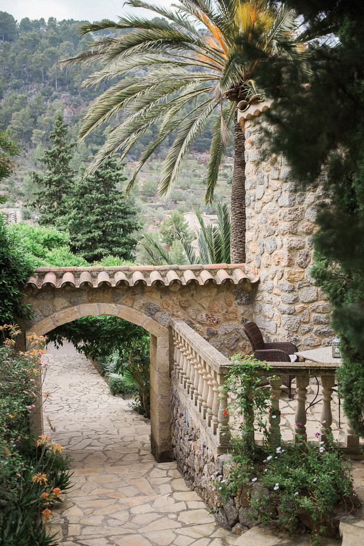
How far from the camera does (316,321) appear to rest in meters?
5.82

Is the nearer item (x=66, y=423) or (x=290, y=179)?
(x=290, y=179)

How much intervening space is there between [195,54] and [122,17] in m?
1.81

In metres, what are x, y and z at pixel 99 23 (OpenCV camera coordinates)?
(-1.28, -3.88, 7.15)

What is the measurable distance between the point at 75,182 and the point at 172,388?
13.2 metres

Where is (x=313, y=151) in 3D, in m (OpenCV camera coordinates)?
(0.61, -0.56, 2.11)

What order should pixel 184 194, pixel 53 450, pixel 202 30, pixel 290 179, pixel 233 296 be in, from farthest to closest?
pixel 184 194
pixel 202 30
pixel 233 296
pixel 53 450
pixel 290 179

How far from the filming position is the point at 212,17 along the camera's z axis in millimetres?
7148

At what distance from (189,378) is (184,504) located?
1.32 metres

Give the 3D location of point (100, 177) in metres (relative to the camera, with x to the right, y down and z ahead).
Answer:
(-3.19, -3.74, 17.89)

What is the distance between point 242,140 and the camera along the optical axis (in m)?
8.65

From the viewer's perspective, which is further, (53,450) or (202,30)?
(202,30)

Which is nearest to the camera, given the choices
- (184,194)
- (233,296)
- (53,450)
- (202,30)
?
(53,450)

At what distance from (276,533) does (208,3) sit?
721cm

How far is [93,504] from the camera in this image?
5.23 m

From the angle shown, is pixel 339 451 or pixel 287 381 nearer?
pixel 339 451

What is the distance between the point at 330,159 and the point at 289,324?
380 centimetres

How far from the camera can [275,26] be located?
6.70 metres

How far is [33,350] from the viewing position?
16.7 feet

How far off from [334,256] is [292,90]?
0.81m

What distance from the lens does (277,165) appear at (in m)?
5.82

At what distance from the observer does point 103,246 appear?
57.3ft

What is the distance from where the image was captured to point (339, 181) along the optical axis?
7.70ft
